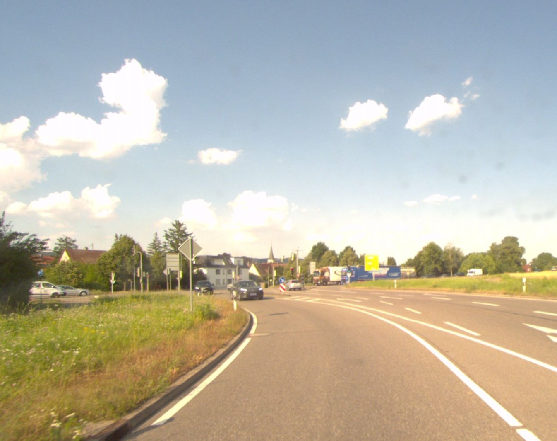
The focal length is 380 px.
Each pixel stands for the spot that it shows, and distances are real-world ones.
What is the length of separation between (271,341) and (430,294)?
20753 mm

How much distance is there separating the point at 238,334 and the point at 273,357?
310 cm

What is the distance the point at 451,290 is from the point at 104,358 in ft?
86.0

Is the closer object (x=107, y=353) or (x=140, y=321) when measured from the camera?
(x=107, y=353)

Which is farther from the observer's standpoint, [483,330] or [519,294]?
[519,294]

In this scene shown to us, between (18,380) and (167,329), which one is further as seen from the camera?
(167,329)

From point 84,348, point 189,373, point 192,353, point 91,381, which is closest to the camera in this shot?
point 91,381

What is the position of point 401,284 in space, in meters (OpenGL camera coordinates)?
(14.63, -7.27, -42.37)

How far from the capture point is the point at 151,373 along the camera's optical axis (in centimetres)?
635

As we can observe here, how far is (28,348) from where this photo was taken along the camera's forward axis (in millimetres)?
7391

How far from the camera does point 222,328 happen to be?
12.3 meters

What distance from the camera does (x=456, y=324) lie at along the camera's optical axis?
10.8 metres

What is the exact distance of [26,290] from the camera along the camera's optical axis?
1026 inches

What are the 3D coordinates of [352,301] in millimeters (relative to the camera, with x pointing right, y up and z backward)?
(5097, -5386, -25019)

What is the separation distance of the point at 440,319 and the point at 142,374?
9.84 m

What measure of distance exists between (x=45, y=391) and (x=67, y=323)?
271 inches

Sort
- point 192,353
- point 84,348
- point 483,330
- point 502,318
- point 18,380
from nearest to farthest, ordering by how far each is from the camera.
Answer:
point 18,380 → point 84,348 → point 192,353 → point 483,330 → point 502,318

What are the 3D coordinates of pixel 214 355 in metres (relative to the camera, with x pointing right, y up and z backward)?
(-1.30, -2.91, -8.46)

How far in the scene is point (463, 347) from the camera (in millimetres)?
7253

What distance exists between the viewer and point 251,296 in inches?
1212

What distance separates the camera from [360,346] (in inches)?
338

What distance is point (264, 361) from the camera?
793cm

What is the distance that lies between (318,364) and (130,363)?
3287 mm
